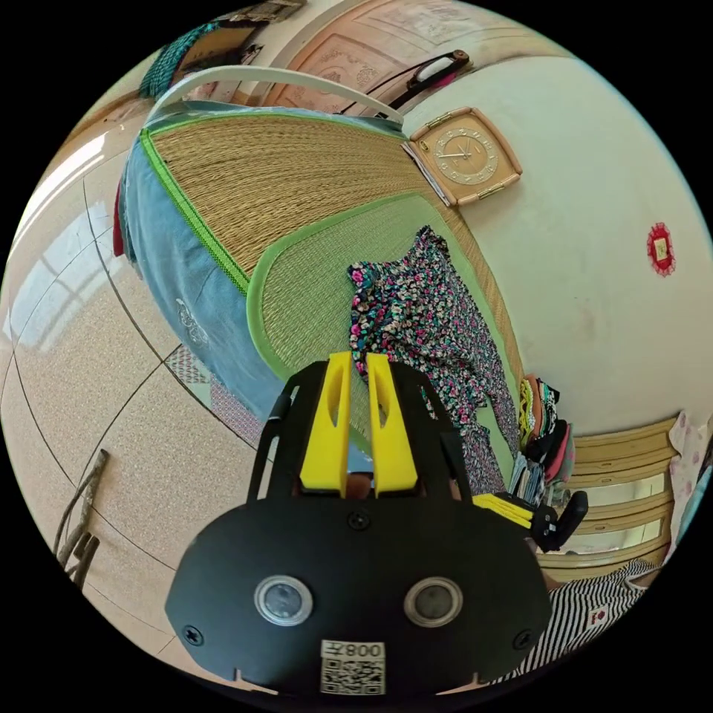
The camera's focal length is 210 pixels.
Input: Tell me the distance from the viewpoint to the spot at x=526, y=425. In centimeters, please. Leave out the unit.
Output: 88.5
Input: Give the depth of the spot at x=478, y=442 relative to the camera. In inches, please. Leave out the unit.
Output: 20.3
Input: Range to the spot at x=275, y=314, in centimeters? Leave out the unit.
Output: 19.2
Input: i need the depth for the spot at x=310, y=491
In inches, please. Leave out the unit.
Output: 2.4
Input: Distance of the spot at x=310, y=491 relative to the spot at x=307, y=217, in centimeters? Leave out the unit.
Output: 30.2
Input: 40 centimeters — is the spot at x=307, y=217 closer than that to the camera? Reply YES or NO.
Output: YES
